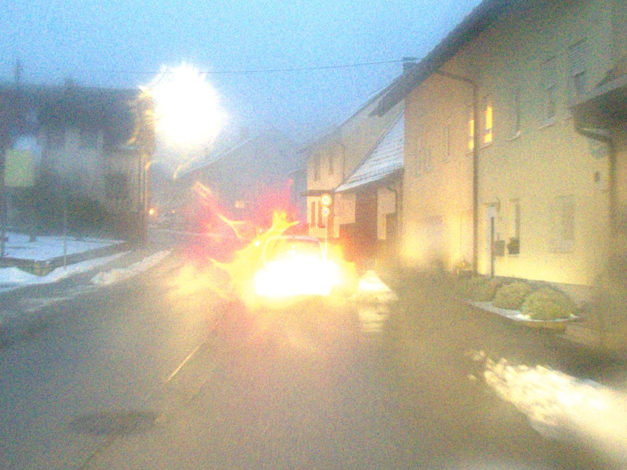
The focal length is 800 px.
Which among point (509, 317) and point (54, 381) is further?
point (509, 317)

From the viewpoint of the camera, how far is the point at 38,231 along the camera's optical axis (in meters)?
43.6

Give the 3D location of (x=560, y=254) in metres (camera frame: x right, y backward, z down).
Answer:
(4.98, -16.04, 0.37)

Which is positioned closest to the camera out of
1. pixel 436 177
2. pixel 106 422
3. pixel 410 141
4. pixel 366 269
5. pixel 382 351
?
pixel 106 422

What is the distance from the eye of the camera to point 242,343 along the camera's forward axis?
1083 centimetres

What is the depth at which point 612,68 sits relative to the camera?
542 inches

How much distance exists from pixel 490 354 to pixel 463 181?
13107 millimetres

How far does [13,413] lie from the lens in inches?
268

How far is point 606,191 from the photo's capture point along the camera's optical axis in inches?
556

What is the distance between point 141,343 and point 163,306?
5.39 m

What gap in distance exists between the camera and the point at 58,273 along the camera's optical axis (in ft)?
73.7

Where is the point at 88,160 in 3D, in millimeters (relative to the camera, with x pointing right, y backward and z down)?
(-13714, -48619, -4326)

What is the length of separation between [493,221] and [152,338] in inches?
450

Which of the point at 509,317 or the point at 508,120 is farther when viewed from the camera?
the point at 508,120

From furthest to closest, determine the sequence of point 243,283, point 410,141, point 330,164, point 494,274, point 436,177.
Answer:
point 330,164 → point 410,141 → point 436,177 → point 494,274 → point 243,283

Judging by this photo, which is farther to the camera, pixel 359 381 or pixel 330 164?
pixel 330 164

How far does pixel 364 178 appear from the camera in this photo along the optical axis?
1588 inches

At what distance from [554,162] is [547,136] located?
2.19ft

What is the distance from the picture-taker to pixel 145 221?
49262mm

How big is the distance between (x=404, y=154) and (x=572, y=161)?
1479cm

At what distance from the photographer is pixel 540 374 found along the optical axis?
8.02 meters

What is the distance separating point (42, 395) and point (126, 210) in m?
42.2

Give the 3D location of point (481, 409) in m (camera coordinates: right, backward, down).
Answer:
(1.47, -6.97, 1.46)
